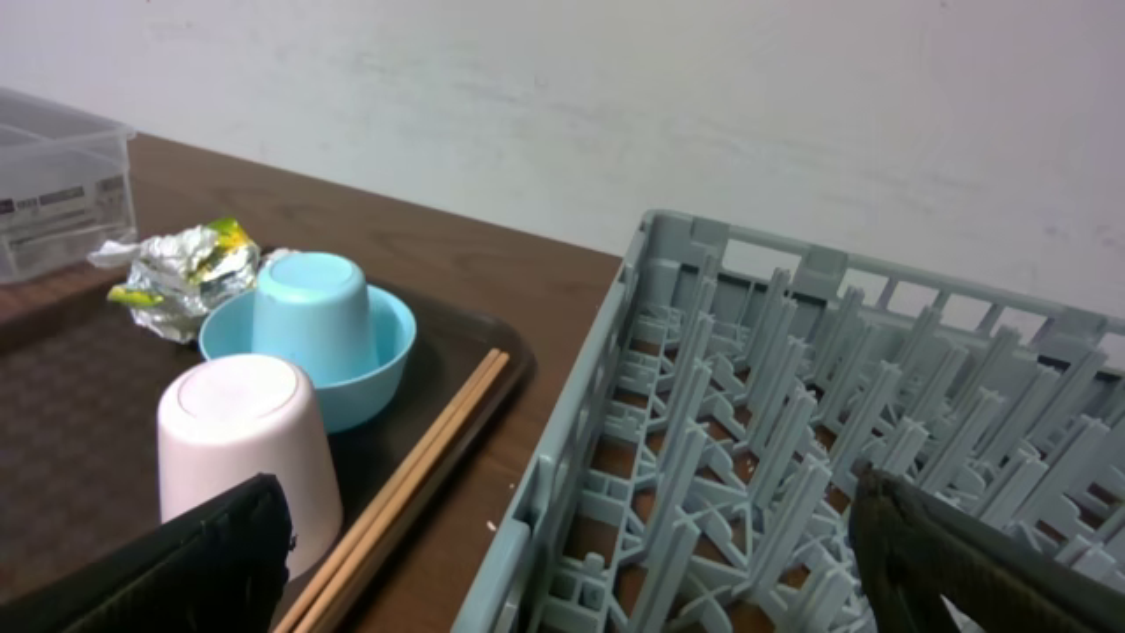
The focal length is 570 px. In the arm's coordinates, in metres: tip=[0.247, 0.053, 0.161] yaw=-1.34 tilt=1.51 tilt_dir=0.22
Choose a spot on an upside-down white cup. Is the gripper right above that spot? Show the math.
Upside-down white cup: at (246, 447)
Where the gripper would land: below the picture
Error right in the picture ≈ -0.106 m
Error up in the picture ≈ 0.095 m
Picture right, in the arm's axes = (cos(yaw), sin(yaw)) = (cos(-1.34), sin(-1.34)) = (0.229, -0.973)
Picture up, in the arm's axes = (-sin(yaw), cos(yaw)) = (0.973, 0.229)
Move = error right × picture right + error up × picture up = -0.106 × (0.229, -0.973) + 0.095 × (0.973, 0.229) = (0.068, 0.125) m
Target = tip + move = (0.247, 0.053) + (0.068, 0.125) = (0.315, 0.178) m
Length of the move = √(0.068² + 0.125²) = 0.142 m
Lined up (within 0.02 m)? 0.142 ≥ 0.02, so no
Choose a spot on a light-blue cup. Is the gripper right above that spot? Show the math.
Light-blue cup: at (315, 315)
Where the gripper would land: below the picture
Error right in the picture ≈ -0.117 m
Error up in the picture ≈ 0.193 m
Picture right, in the arm's axes = (cos(yaw), sin(yaw)) = (cos(-1.34), sin(-1.34)) = (0.229, -0.973)
Picture up, in the arm's axes = (-sin(yaw), cos(yaw)) = (0.973, 0.229)
Move = error right × picture right + error up × picture up = -0.117 × (0.229, -0.973) + 0.193 × (0.973, 0.229) = (0.161, 0.158) m
Target = tip + move = (0.247, 0.053) + (0.161, 0.158) = (0.408, 0.211) m
Length of the move = √(0.161² + 0.158²) = 0.226 m
Lined up (within 0.02 m)? 0.226 ≥ 0.02, so no
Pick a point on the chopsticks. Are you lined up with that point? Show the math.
Chopsticks: at (413, 475)
Where the gripper would land: below the picture
Error right in the picture ≈ -0.058 m
Error up in the picture ≈ 0.160 m
Picture right, in the arm's axes = (cos(yaw), sin(yaw)) = (cos(-1.34), sin(-1.34)) = (0.229, -0.973)
Picture up, in the arm's axes = (-sin(yaw), cos(yaw)) = (0.973, 0.229)
Move = error right × picture right + error up × picture up = -0.058 × (0.229, -0.973) + 0.160 × (0.973, 0.229) = (0.142, 0.093) m
Target = tip + move = (0.247, 0.053) + (0.142, 0.093) = (0.389, 0.146) m
Length of the move = √(0.142² + 0.093²) = 0.170 m
Lined up (within 0.02 m)? 0.170 ≥ 0.02, so no
